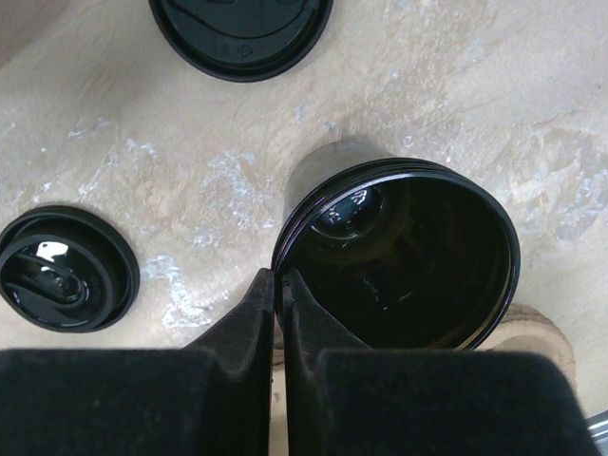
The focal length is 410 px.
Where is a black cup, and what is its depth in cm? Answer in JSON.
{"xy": [400, 242], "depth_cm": 19.3}
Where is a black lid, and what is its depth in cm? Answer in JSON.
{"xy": [64, 260], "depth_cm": 24.2}
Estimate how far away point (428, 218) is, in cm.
18.3
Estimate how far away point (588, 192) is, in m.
0.247
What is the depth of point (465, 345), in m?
0.155
